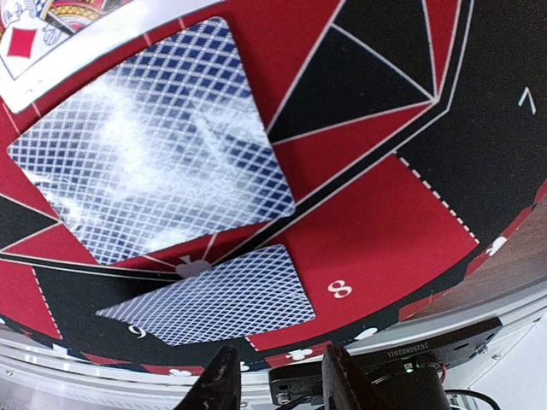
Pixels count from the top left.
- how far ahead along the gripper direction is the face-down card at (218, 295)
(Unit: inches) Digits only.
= 1.1
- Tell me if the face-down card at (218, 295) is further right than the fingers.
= No
